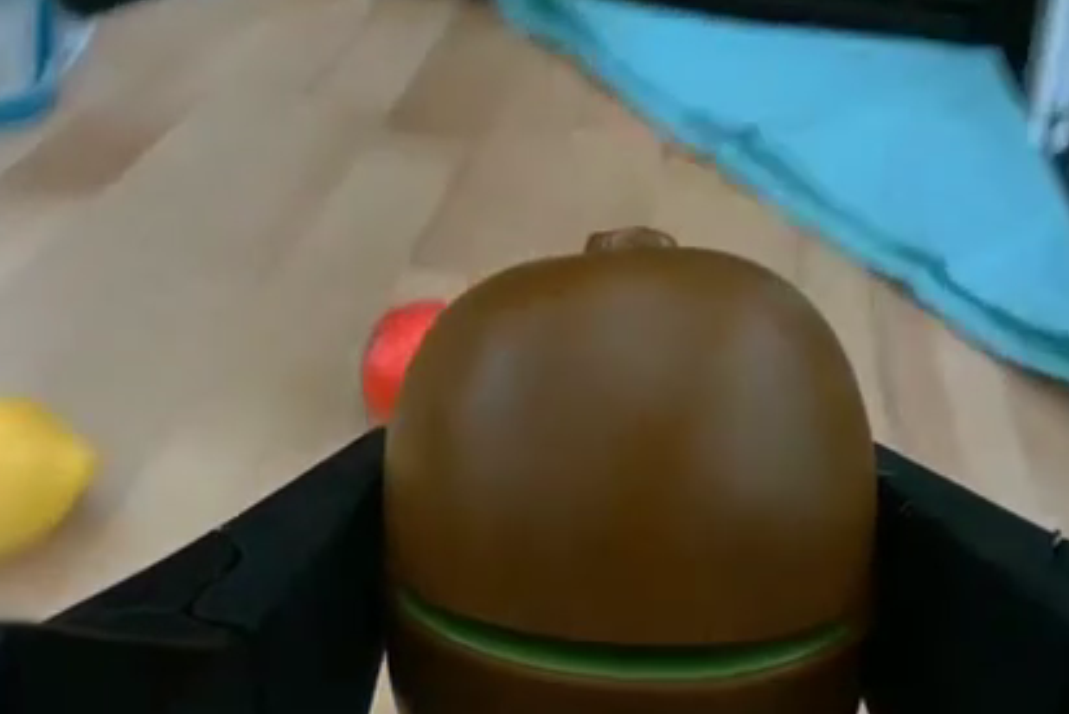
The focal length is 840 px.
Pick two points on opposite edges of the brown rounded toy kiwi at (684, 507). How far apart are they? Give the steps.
Actual span ≈ 4.8 cm
Edge pixels: (385, 507), (875, 507)
Span in the image = 875 − 385 = 490 px
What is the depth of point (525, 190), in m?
0.387
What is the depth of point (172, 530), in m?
0.243
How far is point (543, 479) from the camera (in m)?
0.075
